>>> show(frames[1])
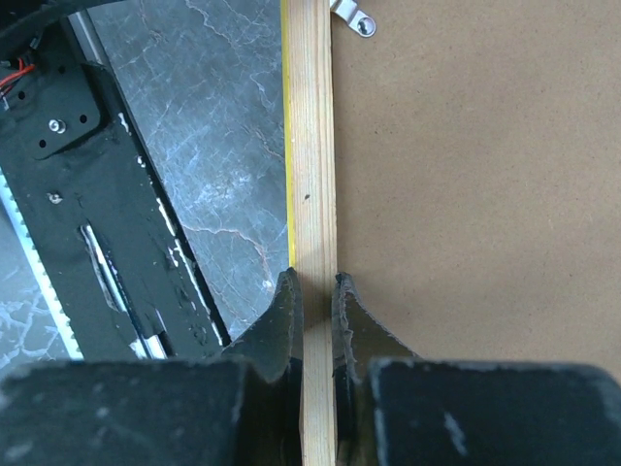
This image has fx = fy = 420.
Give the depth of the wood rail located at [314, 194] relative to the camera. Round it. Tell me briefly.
Roughly 14 centimeters from the viewpoint.
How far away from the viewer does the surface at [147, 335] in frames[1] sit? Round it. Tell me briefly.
I'd say 32 centimeters.
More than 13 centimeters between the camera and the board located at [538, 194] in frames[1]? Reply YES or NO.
YES
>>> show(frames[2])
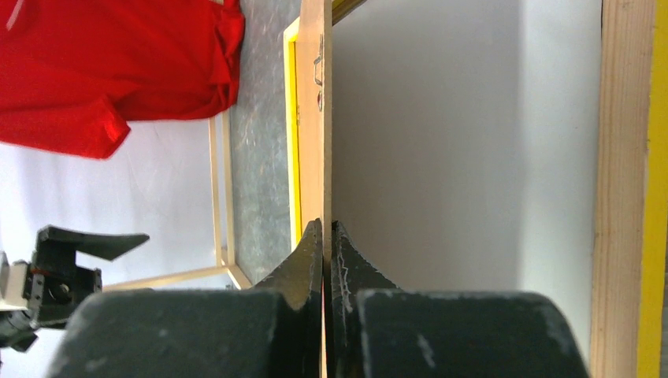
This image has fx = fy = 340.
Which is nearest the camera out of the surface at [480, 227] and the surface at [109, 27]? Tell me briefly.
The closer one is the surface at [480, 227].
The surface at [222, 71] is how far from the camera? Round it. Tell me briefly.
64 centimeters, roughly.
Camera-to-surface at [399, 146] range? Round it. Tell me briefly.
Maybe 26 centimeters.
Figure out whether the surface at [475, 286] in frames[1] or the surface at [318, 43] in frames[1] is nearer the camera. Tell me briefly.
The surface at [318, 43] in frames[1] is the nearer one.
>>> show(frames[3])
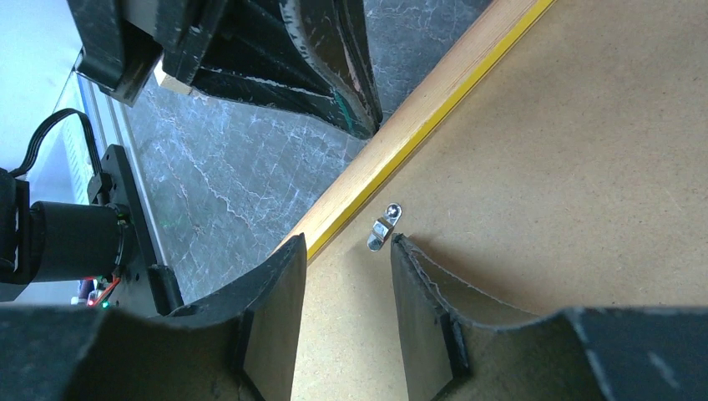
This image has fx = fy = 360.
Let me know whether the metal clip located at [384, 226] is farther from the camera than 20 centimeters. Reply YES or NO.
NO
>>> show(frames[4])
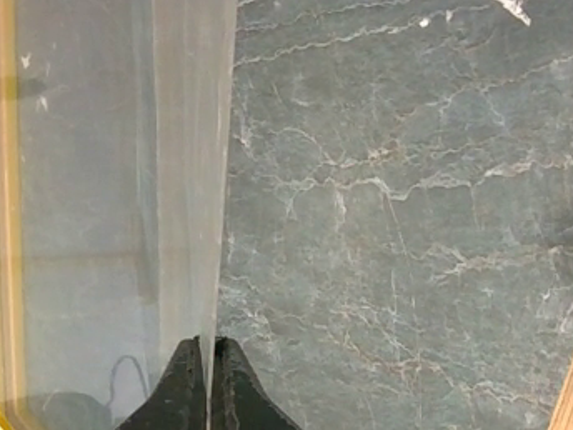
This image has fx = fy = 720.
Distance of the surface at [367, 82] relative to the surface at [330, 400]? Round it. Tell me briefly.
About 10 centimeters.
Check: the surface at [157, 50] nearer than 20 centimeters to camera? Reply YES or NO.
NO
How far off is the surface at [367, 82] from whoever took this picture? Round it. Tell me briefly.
I'd say 21 centimeters.
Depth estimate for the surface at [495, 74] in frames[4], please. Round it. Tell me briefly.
Looks like 18 centimeters.
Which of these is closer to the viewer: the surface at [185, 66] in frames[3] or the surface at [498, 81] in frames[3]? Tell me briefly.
That would be the surface at [185, 66] in frames[3].
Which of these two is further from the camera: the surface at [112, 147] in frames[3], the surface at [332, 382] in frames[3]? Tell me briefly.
Farther: the surface at [112, 147] in frames[3]
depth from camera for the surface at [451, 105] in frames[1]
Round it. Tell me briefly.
Depth: 17 centimeters.
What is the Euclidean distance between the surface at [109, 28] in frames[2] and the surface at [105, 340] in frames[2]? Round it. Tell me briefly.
About 76 centimeters, straight-line.
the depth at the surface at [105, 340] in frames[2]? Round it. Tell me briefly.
Close to 3 centimeters.
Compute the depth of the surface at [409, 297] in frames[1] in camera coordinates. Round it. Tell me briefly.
Approximately 17 centimeters.
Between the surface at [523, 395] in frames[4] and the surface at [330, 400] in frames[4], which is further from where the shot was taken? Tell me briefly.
The surface at [330, 400] in frames[4] sits farther back.
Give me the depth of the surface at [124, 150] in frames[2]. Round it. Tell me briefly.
Around 75 centimeters.
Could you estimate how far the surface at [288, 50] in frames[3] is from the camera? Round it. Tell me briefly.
It's about 12 centimeters away.
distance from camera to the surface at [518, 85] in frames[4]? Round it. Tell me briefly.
The surface at [518, 85] in frames[4] sits about 18 centimeters away.
